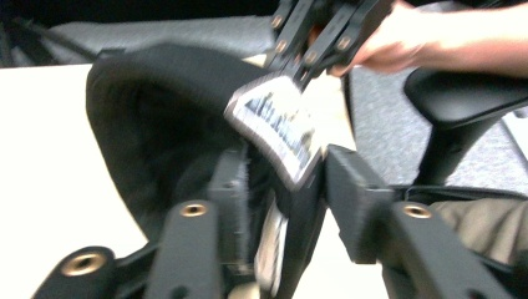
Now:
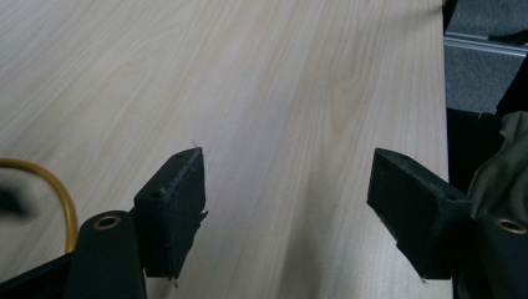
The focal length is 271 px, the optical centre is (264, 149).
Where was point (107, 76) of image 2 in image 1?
out of view
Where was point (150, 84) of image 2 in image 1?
out of view
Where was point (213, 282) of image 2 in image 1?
out of view
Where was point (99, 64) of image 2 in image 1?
out of view
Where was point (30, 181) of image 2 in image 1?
out of view
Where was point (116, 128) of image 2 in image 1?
out of view
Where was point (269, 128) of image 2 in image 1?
out of view
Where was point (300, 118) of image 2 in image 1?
out of view
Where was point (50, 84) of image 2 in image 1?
out of view
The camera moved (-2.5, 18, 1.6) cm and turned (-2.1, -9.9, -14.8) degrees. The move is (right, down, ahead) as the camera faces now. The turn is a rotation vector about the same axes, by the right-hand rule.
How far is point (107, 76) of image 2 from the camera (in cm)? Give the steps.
Match in image 1: out of view, so can't triangulate
Depth by eye ≈ 22.6 cm
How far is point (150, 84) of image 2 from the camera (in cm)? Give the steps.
Match in image 1: out of view, so can't triangulate
Depth by eye ≈ 21.8 cm
